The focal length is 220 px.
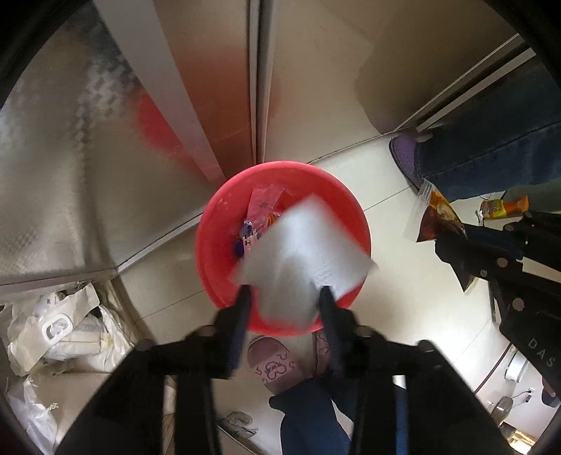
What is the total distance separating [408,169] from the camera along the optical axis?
0.527m

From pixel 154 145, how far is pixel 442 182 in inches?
24.44

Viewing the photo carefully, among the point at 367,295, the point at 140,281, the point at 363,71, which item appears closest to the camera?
the point at 363,71

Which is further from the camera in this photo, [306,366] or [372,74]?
[306,366]

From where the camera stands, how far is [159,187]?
20.4cm

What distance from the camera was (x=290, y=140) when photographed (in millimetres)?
282

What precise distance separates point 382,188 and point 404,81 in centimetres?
33.5

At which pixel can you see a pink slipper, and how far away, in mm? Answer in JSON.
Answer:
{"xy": [274, 364], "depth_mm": 437}

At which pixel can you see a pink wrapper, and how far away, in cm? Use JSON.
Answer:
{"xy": [263, 203], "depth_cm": 34.1}

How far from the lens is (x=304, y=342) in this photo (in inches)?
18.49

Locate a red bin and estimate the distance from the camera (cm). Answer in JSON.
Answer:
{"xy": [214, 245], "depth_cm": 27.3}

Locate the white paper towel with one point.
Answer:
(305, 259)

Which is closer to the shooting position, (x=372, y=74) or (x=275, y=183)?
(x=372, y=74)

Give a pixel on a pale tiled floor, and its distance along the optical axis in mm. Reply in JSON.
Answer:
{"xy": [403, 280], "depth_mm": 507}

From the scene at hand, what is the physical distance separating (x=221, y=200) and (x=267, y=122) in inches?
4.00

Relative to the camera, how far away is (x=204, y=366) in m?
0.058

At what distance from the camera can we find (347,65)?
14.5 cm

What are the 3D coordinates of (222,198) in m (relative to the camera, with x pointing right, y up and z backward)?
(-0.071, 0.042, -0.237)

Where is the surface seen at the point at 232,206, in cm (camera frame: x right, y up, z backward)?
(-6.9, 3.9, -28.1)

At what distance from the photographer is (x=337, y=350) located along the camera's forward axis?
0.239 ft

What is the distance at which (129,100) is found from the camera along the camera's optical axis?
79 mm

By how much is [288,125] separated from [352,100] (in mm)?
96
